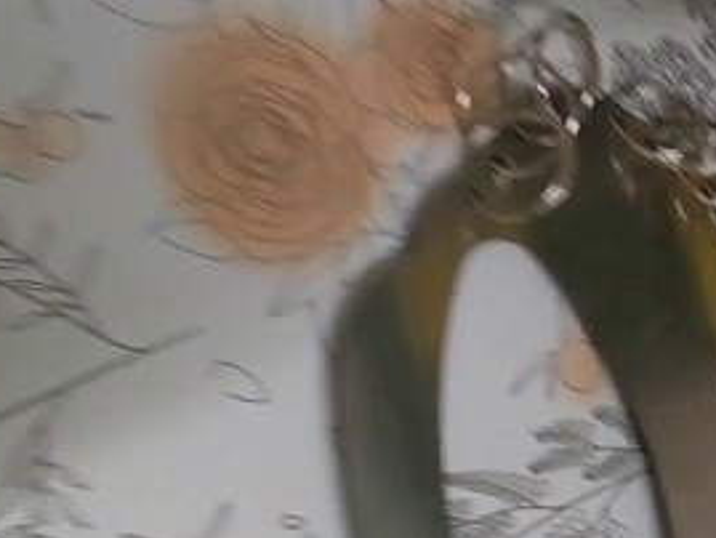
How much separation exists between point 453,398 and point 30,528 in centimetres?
8.0

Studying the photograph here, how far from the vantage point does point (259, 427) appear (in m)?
0.17

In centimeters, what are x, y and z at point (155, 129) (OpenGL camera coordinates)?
(-3.4, 2.3, -17.6)

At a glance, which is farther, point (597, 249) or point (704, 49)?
point (704, 49)

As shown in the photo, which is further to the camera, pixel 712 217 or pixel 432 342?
pixel 712 217

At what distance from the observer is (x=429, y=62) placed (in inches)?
8.23

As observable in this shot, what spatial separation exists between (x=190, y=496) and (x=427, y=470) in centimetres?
4.6

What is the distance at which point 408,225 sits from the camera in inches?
7.79

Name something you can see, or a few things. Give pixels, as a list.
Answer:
- keyring (680, 480)

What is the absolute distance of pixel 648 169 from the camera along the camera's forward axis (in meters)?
0.23

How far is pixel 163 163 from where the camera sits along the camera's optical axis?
0.18m

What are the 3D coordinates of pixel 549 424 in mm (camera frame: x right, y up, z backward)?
(38, -31, -204)

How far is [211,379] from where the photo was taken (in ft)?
0.56

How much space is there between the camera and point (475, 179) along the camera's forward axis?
20.8 centimetres

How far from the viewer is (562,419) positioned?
0.21 m

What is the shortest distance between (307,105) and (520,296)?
5.7 cm

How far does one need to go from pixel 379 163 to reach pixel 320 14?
3.0 cm

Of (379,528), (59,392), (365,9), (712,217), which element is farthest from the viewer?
(712,217)
